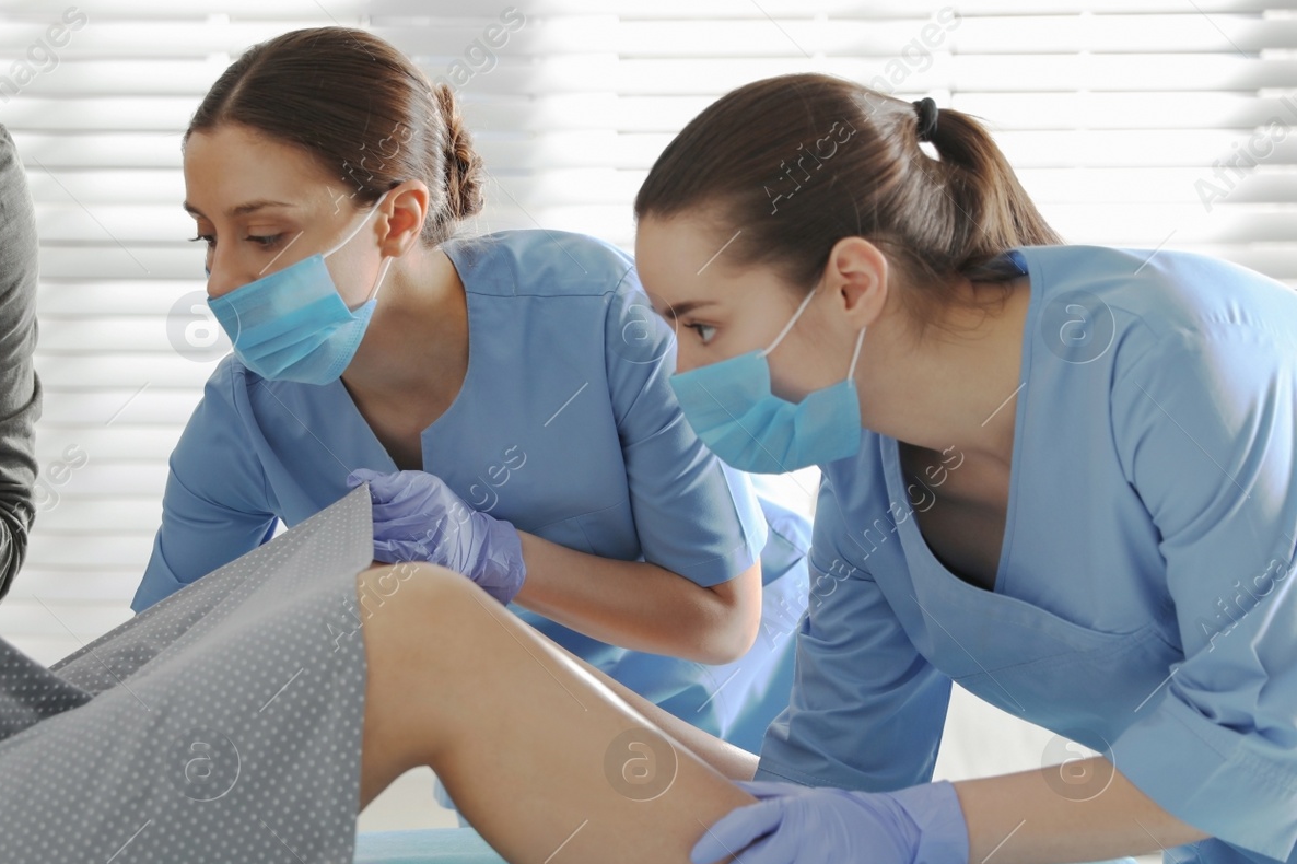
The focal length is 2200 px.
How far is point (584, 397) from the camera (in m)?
1.65
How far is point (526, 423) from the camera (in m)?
1.66
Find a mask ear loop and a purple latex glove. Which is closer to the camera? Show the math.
Mask ear loop: pixel (358, 231), depth ≈ 156.9 cm
Purple latex glove: pixel (824, 852), depth ≈ 129.3 cm
Comparison: 129.3 < 156.9
Closer: purple latex glove
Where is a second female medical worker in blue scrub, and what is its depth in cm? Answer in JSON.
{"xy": [457, 390], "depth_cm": 167.9}
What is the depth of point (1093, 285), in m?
1.36
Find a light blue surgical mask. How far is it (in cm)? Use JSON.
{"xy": [299, 318], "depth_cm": 154.8}
